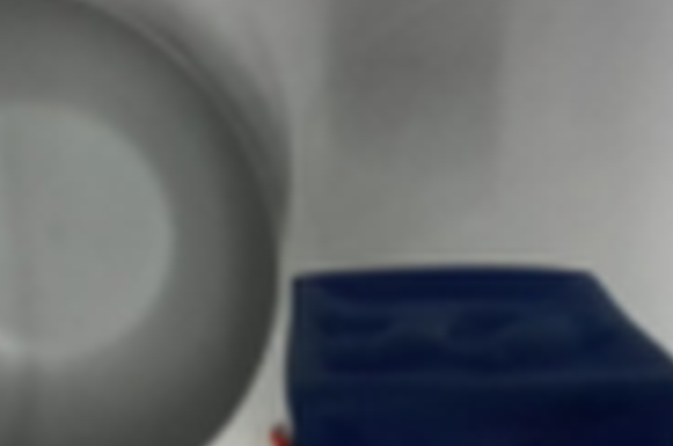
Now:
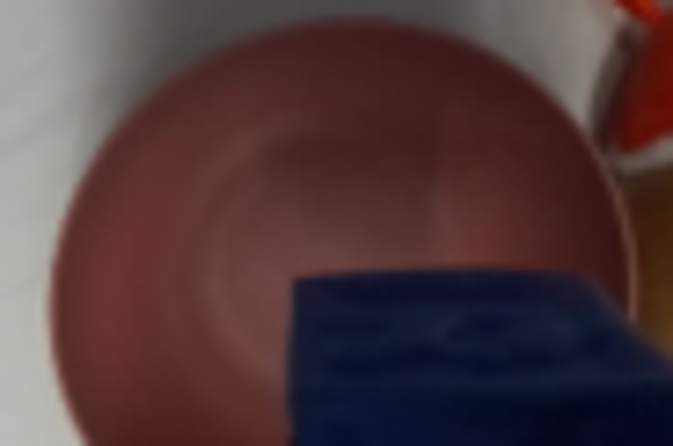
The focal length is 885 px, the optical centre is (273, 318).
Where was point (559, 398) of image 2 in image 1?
on the gripper
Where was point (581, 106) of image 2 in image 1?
out of view
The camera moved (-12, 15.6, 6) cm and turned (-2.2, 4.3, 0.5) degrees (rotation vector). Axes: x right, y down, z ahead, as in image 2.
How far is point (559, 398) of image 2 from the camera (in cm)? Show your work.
Same point in image 1: it moves with the camera, so can't triangulate
Estimated depth ≈ 11.5 cm
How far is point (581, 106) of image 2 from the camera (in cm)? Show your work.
Same point in image 1: out of view, so can't triangulate
Estimated depth ≈ 30.1 cm
